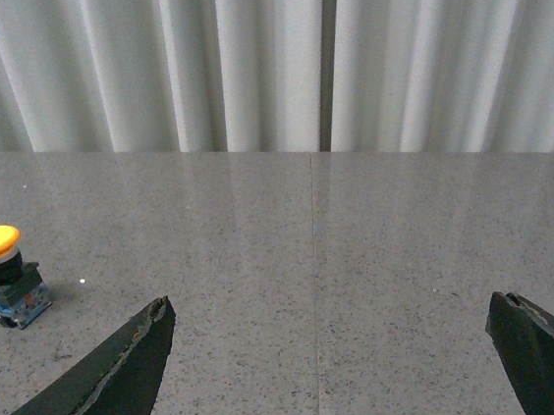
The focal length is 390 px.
The camera sees the point at 336,31 at a depth of 59.9 cm.
Of the point at 201,131 and the point at 410,216, the shallower in depth is the point at 410,216.
Along the optical axis, the point at 214,404 is offset behind the point at 92,356 by 18.1 cm.
Compared with the point at 488,267, the point at 169,20 is farther from the lens by 21.3 cm.
A straight line from the point at 92,356 to the point at 488,267 would be 39.6 cm long.
